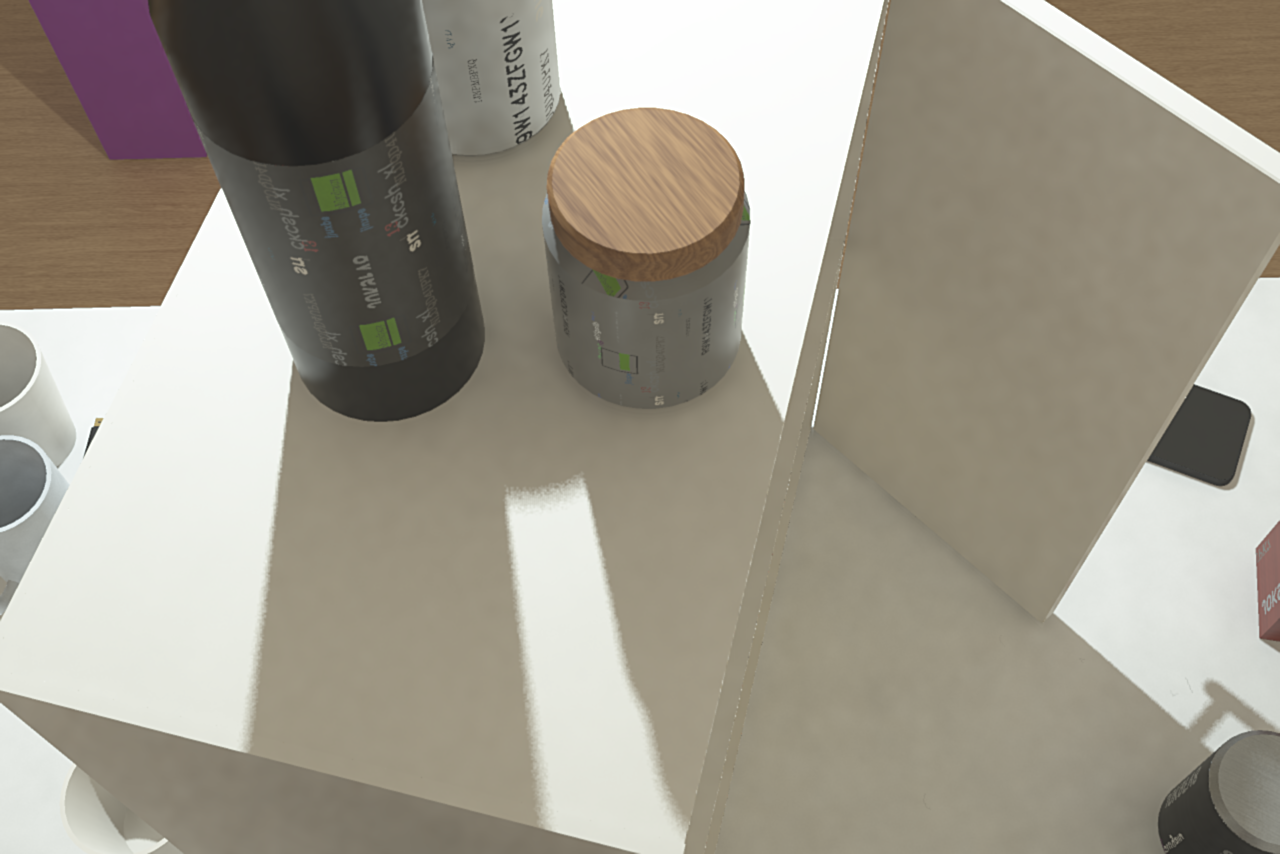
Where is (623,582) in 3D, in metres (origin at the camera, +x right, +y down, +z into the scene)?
(-0.006, 0.056, 0.515)

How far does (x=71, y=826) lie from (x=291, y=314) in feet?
1.727

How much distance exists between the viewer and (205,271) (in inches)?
23.09

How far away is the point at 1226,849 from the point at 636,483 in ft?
1.732

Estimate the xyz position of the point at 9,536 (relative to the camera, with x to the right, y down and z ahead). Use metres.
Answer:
(-0.418, 0.073, 0.946)

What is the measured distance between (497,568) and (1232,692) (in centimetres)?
66.9

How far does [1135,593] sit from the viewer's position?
1022 millimetres

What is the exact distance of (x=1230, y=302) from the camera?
0.669 meters

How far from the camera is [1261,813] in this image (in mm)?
833

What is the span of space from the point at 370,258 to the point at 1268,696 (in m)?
0.774

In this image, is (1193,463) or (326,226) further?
(1193,463)

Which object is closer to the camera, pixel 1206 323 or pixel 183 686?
pixel 183 686

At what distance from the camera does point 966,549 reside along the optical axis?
102.4 centimetres

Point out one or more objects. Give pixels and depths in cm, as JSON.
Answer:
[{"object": "cup", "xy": [37, 401], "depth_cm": 101.5}]

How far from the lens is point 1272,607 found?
986mm

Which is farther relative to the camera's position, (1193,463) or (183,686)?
(1193,463)

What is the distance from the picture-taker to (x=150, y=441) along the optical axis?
0.547 metres

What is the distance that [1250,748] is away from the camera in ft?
2.798
